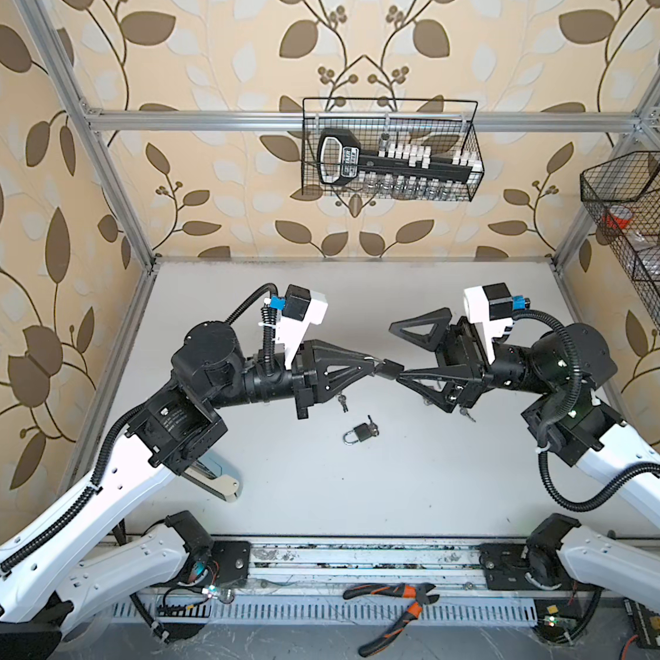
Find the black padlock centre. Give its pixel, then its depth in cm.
(365, 430), 90.6 cm
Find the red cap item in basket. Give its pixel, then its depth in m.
(617, 215), 0.878 m
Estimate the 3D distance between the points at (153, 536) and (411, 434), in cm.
51.6
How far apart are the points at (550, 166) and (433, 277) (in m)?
0.391
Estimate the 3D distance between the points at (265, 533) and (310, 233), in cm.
74.1
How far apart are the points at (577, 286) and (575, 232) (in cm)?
15.3
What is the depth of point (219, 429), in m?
0.491
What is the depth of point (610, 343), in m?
1.052
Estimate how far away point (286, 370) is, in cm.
51.1
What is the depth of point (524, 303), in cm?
47.2
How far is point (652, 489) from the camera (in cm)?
44.9
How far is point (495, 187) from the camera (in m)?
1.075
